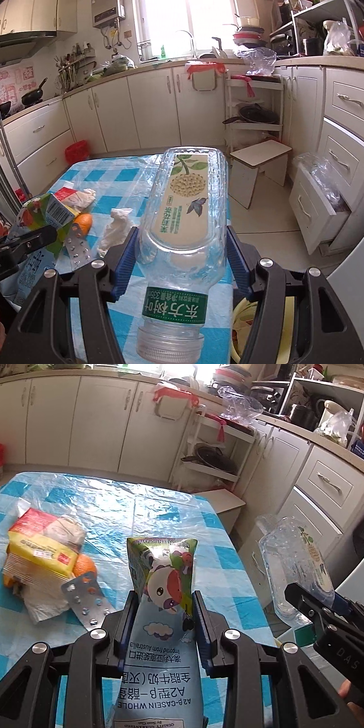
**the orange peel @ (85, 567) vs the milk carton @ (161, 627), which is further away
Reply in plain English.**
The farther one is the orange peel.

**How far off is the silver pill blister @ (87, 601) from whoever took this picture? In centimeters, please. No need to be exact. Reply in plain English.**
The camera is 20 cm from the silver pill blister @ (87, 601).

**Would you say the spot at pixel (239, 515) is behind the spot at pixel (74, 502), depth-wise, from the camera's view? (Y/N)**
Y.

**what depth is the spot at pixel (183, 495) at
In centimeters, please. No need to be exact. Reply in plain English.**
Roughly 49 cm from the viewpoint.

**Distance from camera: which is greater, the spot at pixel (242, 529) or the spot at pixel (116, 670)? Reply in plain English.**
The farther one is the spot at pixel (242, 529).

